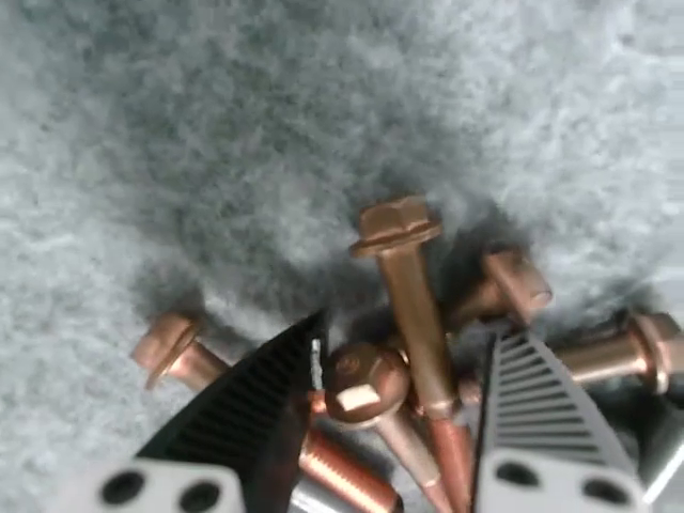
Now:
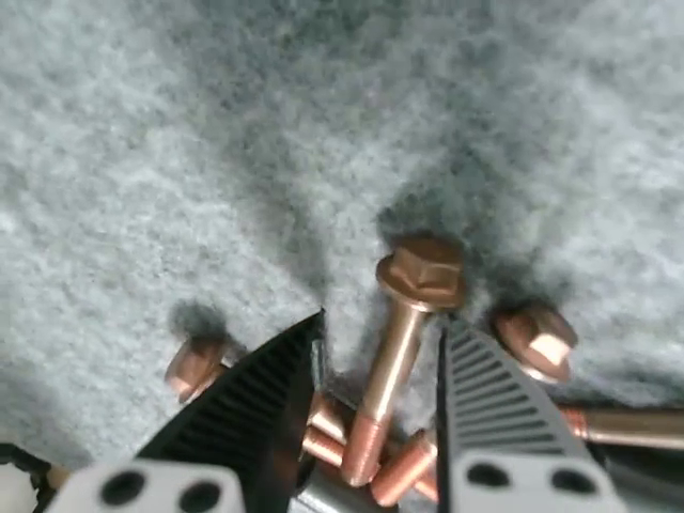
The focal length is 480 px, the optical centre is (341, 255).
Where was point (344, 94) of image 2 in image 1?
[156, 95]
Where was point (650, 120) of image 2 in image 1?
[429, 68]
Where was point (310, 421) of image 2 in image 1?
hidden
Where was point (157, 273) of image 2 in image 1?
[9, 332]
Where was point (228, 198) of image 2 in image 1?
[66, 227]
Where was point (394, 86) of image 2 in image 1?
[200, 79]
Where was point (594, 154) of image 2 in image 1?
[394, 109]
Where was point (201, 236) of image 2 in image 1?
[47, 277]
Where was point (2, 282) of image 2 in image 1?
out of view
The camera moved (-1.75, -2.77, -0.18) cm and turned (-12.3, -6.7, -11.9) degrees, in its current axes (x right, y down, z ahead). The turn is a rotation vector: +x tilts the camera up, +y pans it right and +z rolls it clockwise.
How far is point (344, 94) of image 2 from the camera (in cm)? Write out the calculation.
Same point in image 1: (156, 95)
Lens distortion: small
With the camera's turn undone = (156, 95) rotated by (12.3, 6.7, 11.9) degrees = (252, -55)
Parallax in y = -55 − 94 = -149 px
Pixels from centre = -55 − 255 = -310 px
Depth = (focal length × move down − pixels from centre × move ahead) ÷ parallax = (480 × (-2.77) − (-310) × (-0.18)) ÷ (-149) = (-1329.6 − 55.8) ÷ (-149) = -1385.4 ÷ (-149) = 9.3 cm
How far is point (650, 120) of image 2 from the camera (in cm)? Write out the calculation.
Same point in image 1: (429, 68)
Lens distortion: small
With the camera's turn undone = (429, 68) rotated by (12.3, 6.7, 11.9) degrees = (557, -40)
Parallax in y = -40 − 120 = -160 px
Pixels from centre = -40 − 255 = -295 px
Depth = (focal length × move down − pixels from centre × move ahead) ÷ parallax = (480 × (-2.77) − (-295) × (-0.18)) ÷ (-160) = (-1329.6 − 53.1) ÷ (-160) = -1382.7 ÷ (-160) = 8.6 cm
